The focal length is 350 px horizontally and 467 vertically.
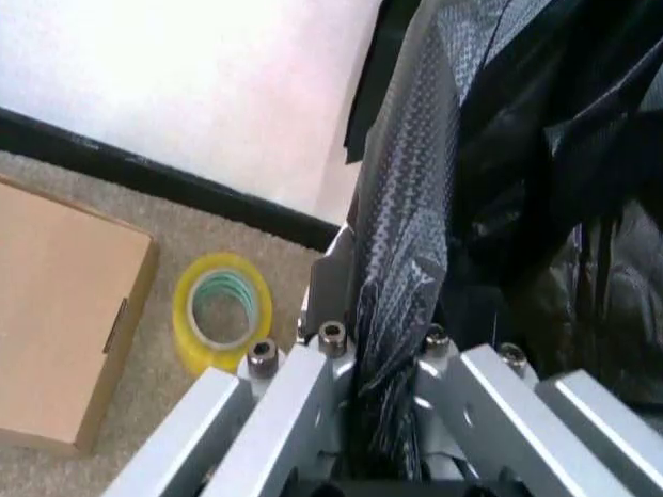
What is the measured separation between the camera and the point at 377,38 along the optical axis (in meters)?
0.312

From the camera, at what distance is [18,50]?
389mm

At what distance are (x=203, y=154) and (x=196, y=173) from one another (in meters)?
0.032

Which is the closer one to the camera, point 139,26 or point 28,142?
point 139,26

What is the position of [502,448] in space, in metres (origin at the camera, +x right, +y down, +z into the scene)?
(0.034, 0.030, 0.068)

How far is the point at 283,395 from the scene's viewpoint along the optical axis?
7.3 centimetres

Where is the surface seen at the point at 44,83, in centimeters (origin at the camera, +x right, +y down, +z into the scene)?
(-34.7, -14.9, 41.6)

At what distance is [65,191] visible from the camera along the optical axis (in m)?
0.478

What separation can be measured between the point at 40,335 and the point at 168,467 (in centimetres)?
39.0

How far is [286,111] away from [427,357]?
0.385 m

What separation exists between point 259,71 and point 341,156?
140 millimetres

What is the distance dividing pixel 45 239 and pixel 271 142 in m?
0.273

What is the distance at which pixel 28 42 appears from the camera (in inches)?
15.02

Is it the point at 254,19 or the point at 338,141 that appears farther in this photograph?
the point at 338,141

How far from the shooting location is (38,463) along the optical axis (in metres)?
0.328

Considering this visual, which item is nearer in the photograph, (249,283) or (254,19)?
(254,19)

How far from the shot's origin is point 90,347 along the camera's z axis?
36.0 centimetres

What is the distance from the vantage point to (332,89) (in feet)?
1.357

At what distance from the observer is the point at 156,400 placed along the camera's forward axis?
40.8 centimetres

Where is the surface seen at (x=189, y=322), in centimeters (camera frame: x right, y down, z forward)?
(-17.4, 6.8, 42.5)

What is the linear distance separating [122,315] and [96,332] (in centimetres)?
2.7
